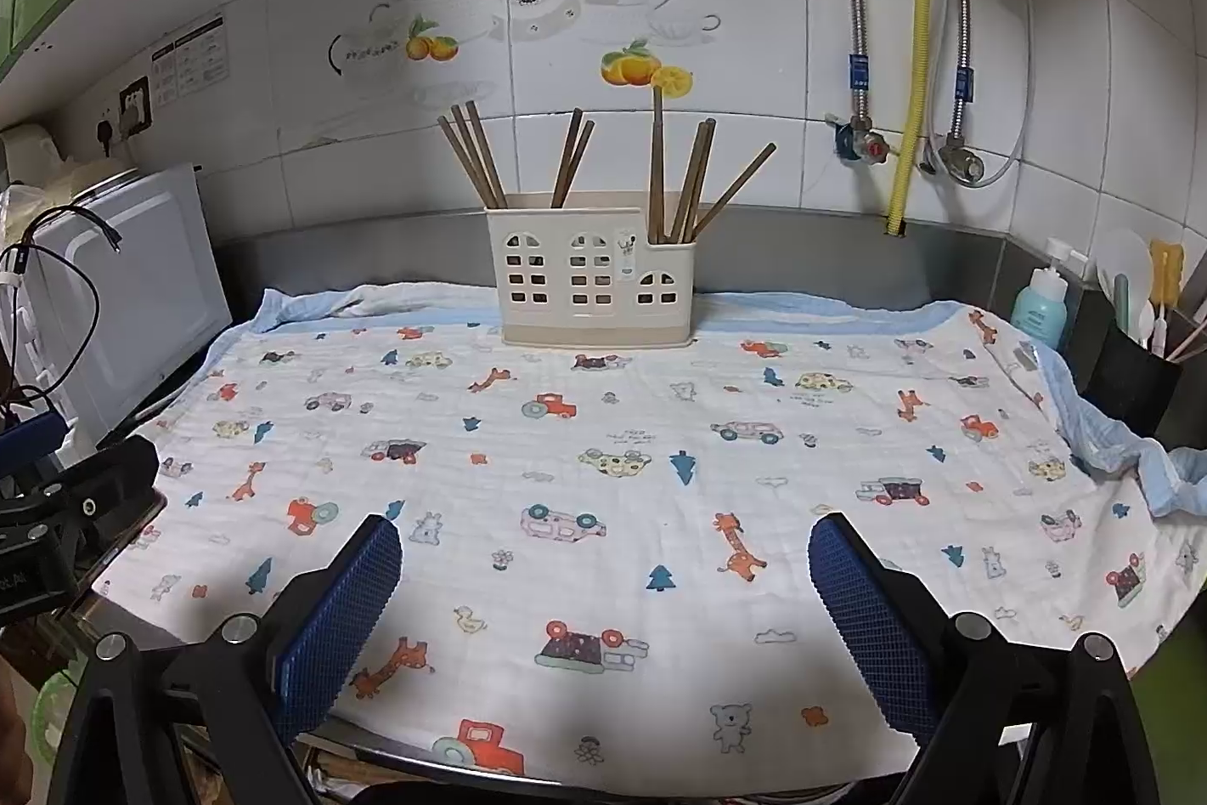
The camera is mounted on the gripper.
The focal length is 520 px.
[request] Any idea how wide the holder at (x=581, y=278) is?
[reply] 18.9 centimeters
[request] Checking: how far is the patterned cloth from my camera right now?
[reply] 27.0 centimeters
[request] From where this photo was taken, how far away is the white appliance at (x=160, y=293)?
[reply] 46.7 centimeters
